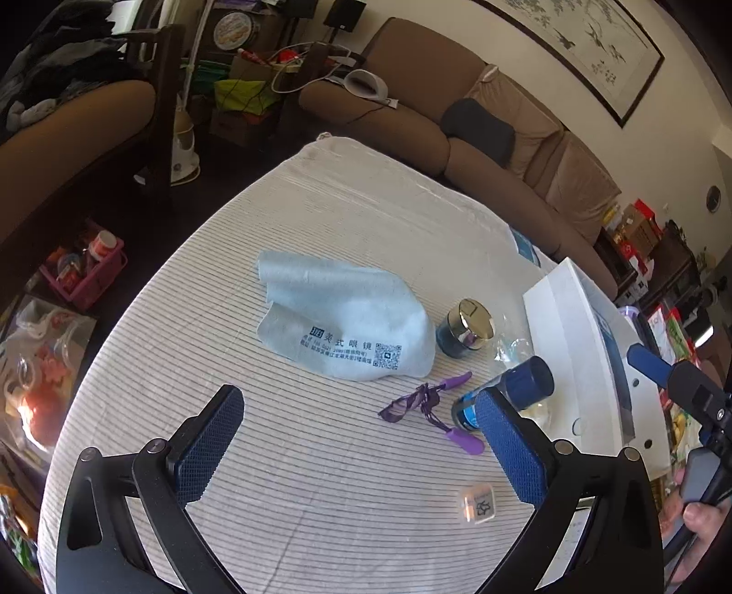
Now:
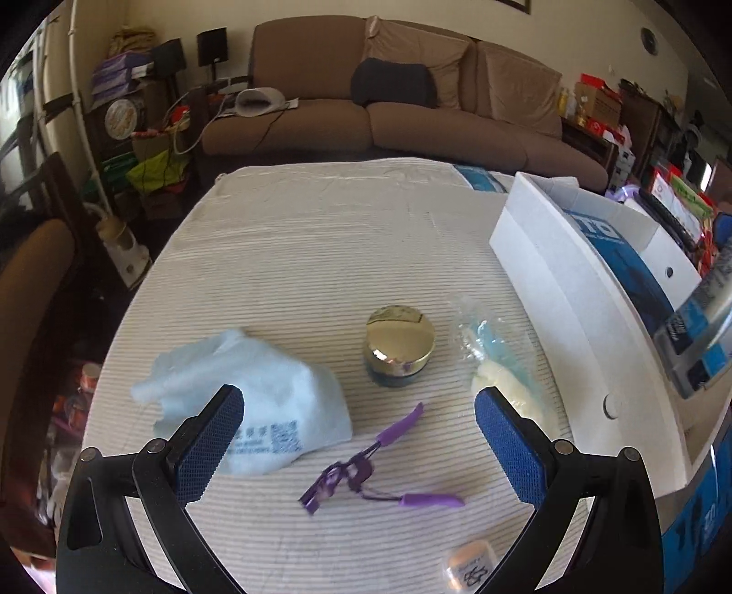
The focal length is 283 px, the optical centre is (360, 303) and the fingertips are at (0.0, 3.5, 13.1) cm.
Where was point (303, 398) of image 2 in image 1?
[413, 331]
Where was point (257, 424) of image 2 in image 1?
[363, 338]
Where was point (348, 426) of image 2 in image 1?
[431, 364]
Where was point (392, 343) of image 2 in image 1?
[474, 322]
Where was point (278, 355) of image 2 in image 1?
[410, 293]
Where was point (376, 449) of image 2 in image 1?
[442, 389]
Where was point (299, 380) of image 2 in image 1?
[415, 317]
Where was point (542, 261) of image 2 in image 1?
[560, 322]
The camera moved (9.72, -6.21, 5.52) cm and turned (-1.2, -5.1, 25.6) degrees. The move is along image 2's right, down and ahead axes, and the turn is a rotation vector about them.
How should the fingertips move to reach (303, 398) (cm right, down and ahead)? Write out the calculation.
Same point in image 1: (413, 331)
Lens distortion: small
With the camera's turn undone = (413, 331) rotated by (1.2, 5.1, -25.6) degrees = (445, 294)
Disparity in x = 445 - 303 = 142 px
Pixels from centre = 445 - 360 = 85 px
Depth = (focal length * move right - pixels from centre * move ahead) / disparity = (283 * 9.72 - 85 * 5.52) / 142 = (2750.76 - 469.2) / 142 = 2281.56 / 142 = 16.1 cm
Right of the camera ~ -3.4 cm
Down from the camera ~ 5.7 cm
Offset = (right, down, depth) - fingertips = (-3.4, 5.7, 16.1) - (0.0, 3.5, 13.1) = (-3.4, 2.2, 3.0) cm
Between the fingers? no
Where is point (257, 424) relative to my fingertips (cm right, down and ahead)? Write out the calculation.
Same point in image 1: (363, 338)
Lens distortion: too large to triangulate
Estimated depth ~ 16.1 cm
Right of the camera ~ -6.6 cm
Down from the camera ~ 7.7 cm
Offset = (right, down, depth) - fingertips = (-6.6, 7.7, 16.1) - (0.0, 3.5, 13.1) = (-6.6, 4.2, 3.0) cm
Between the fingers? no
